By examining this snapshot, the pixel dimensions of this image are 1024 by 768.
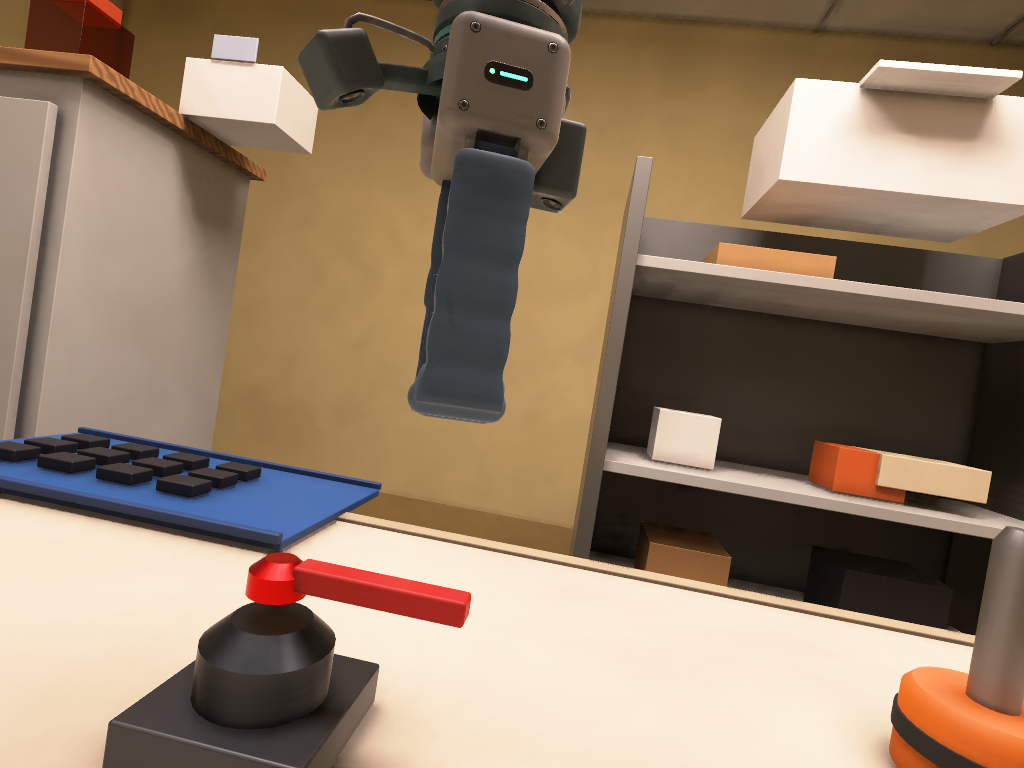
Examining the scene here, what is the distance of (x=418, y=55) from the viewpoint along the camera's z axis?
120.20 inches

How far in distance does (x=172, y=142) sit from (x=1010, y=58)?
3579 mm

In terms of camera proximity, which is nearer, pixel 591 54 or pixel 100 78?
pixel 100 78

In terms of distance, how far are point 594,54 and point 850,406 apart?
2302 mm

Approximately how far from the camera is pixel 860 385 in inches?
60.97

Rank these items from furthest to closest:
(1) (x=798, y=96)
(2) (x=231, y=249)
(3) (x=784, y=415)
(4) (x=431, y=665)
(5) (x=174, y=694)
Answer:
(3) (x=784, y=415) > (2) (x=231, y=249) > (1) (x=798, y=96) > (4) (x=431, y=665) > (5) (x=174, y=694)

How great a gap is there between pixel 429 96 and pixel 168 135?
3.970 feet

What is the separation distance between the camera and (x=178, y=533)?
0.55m

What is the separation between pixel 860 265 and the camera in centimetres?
154.7

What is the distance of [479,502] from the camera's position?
9.924 ft

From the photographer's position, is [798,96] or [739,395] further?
[739,395]

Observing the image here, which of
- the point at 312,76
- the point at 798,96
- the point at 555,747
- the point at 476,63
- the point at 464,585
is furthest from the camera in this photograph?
the point at 798,96

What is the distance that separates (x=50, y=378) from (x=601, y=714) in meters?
1.13

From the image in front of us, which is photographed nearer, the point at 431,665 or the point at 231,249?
the point at 431,665

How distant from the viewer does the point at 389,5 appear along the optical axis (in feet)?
10.08

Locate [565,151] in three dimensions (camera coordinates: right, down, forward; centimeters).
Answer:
(2.5, -10.8, 26.2)

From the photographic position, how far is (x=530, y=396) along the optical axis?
2.99m

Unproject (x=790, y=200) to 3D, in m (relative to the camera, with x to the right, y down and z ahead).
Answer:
(0.654, -0.431, 1.326)

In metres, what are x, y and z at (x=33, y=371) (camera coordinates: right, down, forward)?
(-0.857, -0.022, 1.012)

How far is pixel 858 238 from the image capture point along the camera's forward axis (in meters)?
2.77

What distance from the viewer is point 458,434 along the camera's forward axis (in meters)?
3.04

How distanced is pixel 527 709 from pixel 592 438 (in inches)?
35.04

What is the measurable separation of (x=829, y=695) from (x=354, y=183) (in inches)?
125.55
